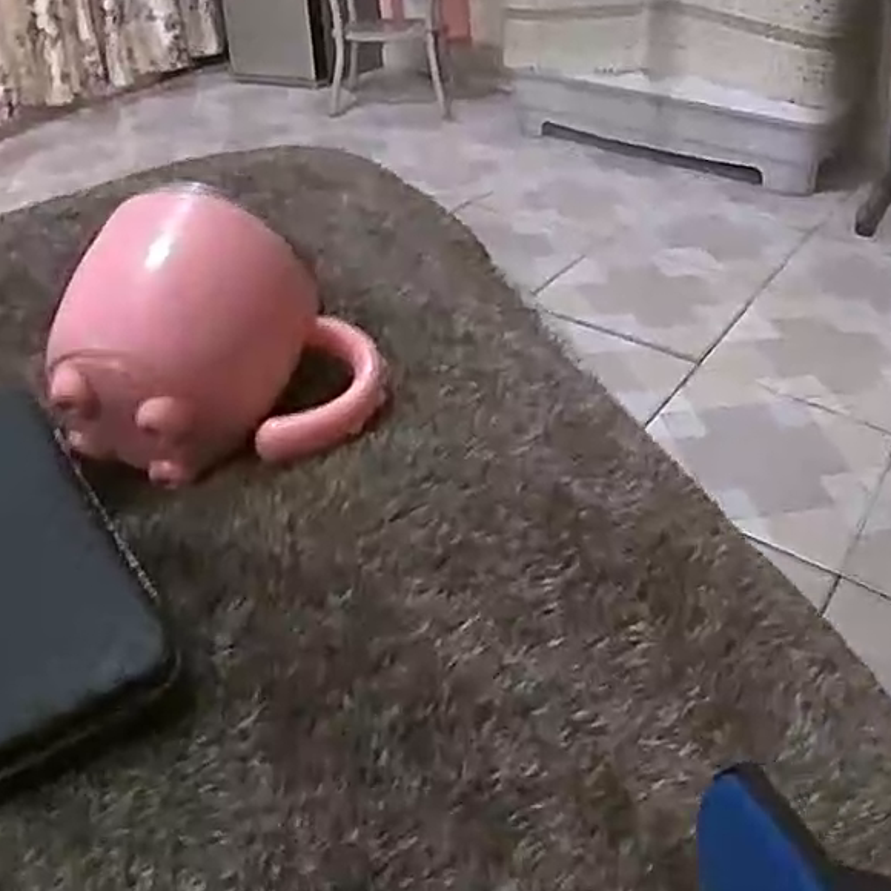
I'm curious, is the pink pig-shaped mug narrower than 3.7 centimetres? No.
Left or right: in which direction does the pink pig-shaped mug need to move to be horizontally centred, with the camera kept still? Right.
